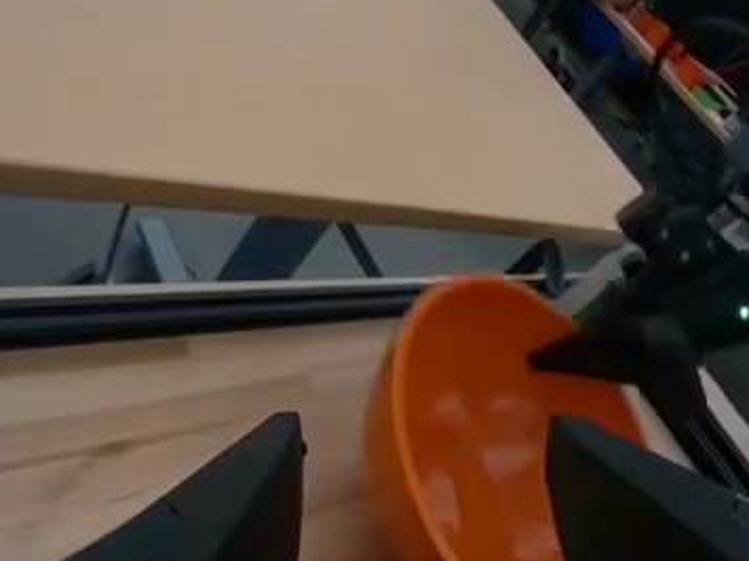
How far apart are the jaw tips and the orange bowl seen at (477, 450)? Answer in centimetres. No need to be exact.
36 cm.
